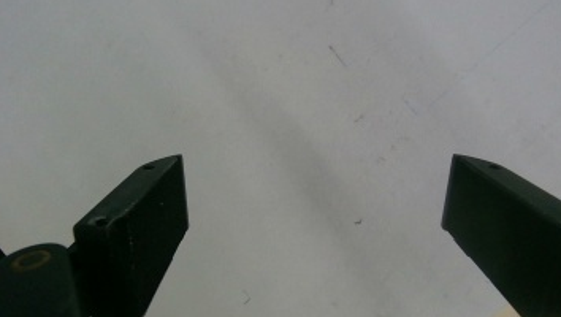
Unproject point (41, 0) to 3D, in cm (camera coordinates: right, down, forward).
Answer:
(-14.6, -9.7, 20.9)

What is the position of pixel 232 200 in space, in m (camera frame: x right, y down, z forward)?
(-0.029, 0.025, 0.210)

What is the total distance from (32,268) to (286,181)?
6.07 inches

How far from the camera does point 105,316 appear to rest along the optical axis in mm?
71

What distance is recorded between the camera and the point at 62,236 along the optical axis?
21.6 cm

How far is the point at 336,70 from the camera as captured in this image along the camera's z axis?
20.4 centimetres

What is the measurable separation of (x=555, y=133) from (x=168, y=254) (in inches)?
8.78

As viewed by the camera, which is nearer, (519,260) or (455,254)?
(519,260)

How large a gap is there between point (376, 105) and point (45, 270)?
181mm

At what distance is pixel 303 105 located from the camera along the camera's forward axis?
0.21m

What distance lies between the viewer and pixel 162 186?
85mm

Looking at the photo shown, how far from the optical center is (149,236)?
0.08 meters

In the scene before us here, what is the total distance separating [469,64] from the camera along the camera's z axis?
20.0 centimetres

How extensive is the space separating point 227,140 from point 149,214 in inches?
5.22

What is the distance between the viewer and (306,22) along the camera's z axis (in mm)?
203

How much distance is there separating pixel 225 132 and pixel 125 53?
7.8 cm

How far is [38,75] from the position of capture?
0.21 meters

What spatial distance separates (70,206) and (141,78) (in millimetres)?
92

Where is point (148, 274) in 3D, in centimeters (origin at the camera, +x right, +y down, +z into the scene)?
(-2.9, 2.6, 7.6)

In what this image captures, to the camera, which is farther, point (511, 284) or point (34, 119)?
point (34, 119)

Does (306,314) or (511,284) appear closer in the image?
(511,284)
